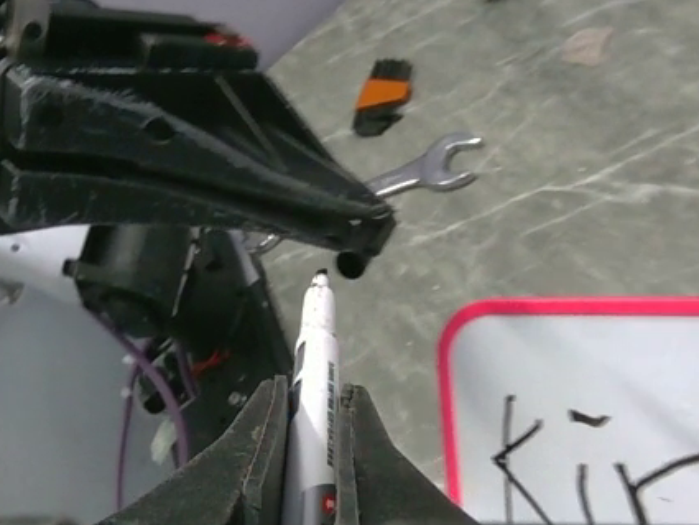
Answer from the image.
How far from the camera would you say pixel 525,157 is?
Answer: ~51.6 cm
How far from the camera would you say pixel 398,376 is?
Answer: ~49.0 cm
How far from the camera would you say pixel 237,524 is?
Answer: ~7.6 cm
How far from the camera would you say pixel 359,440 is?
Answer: ~10.7 cm
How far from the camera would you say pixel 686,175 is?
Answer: ~44.2 cm
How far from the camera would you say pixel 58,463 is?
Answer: ~64.0 cm
